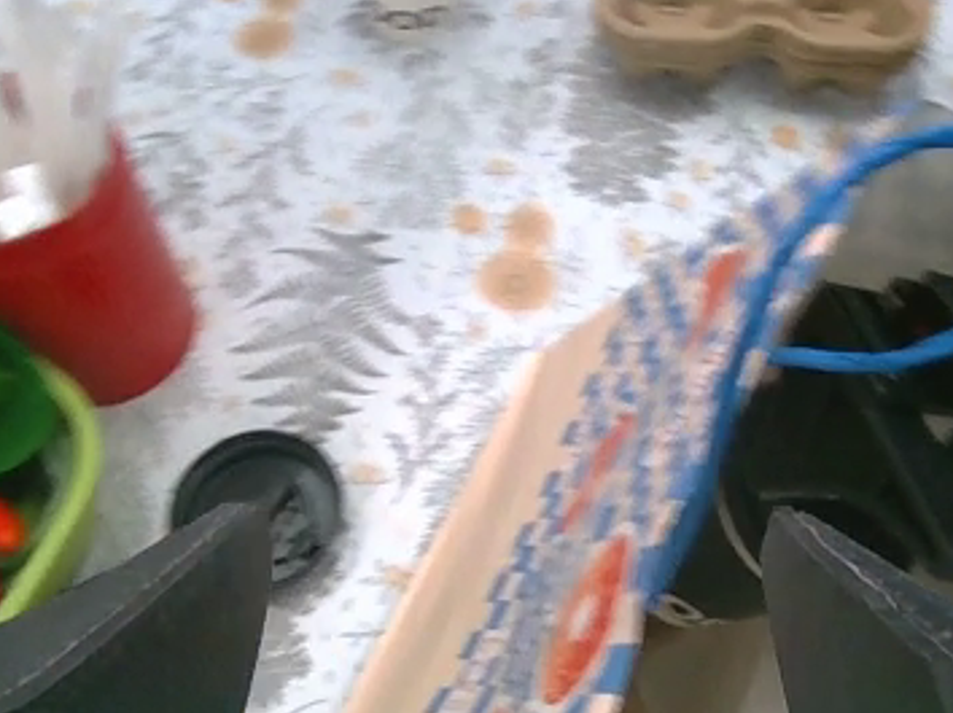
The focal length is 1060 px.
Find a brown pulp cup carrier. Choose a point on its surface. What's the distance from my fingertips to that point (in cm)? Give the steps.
Where the fingertips would meet: pixel (515, 533), depth: about 14.9 cm
Brown pulp cup carrier: pixel (693, 4), depth: about 71.7 cm
Ahead = object depth - fingertip depth = 71.7 - 14.9 = 56.8 cm
Right of the fingertips: about 11.6 cm
Down from the fingertips: about -29.1 cm
Total distance = sqrt(ahead^2 + right^2 + down^2) = sqrt(56.8^2 + 11.6^2 + (-29.1)^2) = 64.9 cm
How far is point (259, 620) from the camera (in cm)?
14.7
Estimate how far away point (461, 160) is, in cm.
68.4
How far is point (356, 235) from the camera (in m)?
0.656
